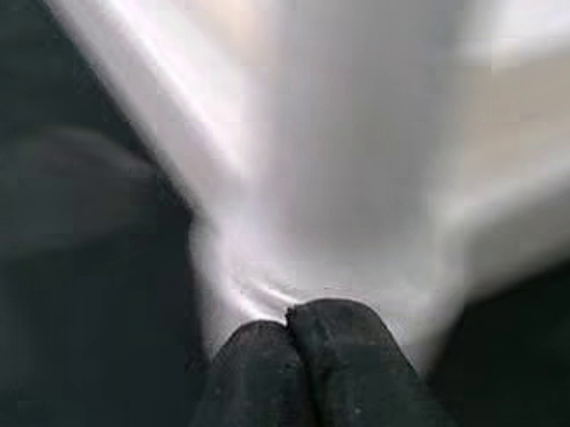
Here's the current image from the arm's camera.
<question>Let me know the depth of the point at 75,128. Answer in a sentence.</question>
<answer>The point at 75,128 sits 0.251 m from the camera.</answer>
<question>So how much further back is the point at 325,279 than the point at 293,408, then? Answer in a sentence.</question>
<answer>The depth of the point at 325,279 exceeds that of the point at 293,408 by 0.085 m.</answer>
<question>Kindly provide the distance between the point at 75,128 and the point at 337,394. Answer in a sentence.</question>
<answer>The Euclidean distance from the point at 75,128 to the point at 337,394 measures 0.203 m.</answer>
<question>Camera distance of the point at 340,415? Answer in a sentence.</question>
<answer>From the lens, the point at 340,415 is about 0.068 m away.</answer>
<question>Compare the depth of the point at 237,394 and the point at 30,27; which is closer to the camera? Answer in a sentence.</question>
<answer>Measured from the camera, the closer of the point at 237,394 and the point at 30,27 is the point at 237,394.</answer>
